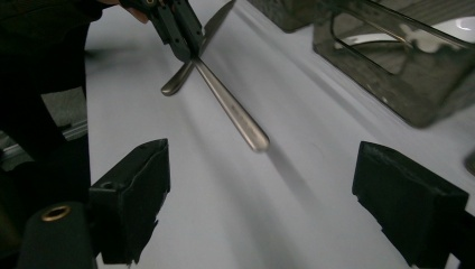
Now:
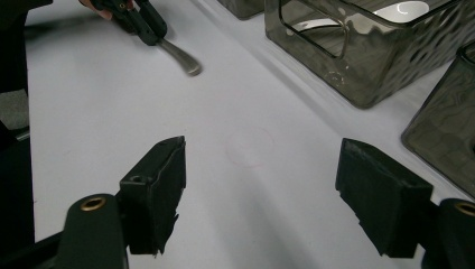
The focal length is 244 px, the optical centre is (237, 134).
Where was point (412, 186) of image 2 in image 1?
on the gripper
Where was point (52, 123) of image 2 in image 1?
[106, 126]
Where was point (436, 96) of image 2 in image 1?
out of view
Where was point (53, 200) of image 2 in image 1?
hidden
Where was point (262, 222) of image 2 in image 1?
[313, 238]
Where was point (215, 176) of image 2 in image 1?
[264, 187]
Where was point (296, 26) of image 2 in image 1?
[346, 40]
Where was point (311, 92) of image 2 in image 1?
[362, 108]
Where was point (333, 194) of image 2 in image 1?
hidden
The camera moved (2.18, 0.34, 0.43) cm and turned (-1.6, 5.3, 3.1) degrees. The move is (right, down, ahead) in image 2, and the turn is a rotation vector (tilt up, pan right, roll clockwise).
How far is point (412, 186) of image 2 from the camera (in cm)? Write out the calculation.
Match in image 1: it moves with the camera, so can't triangulate
Estimated depth ~ 6.4 cm
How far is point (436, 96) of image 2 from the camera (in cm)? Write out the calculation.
Match in image 1: out of view, so can't triangulate
Estimated depth ~ 14.4 cm
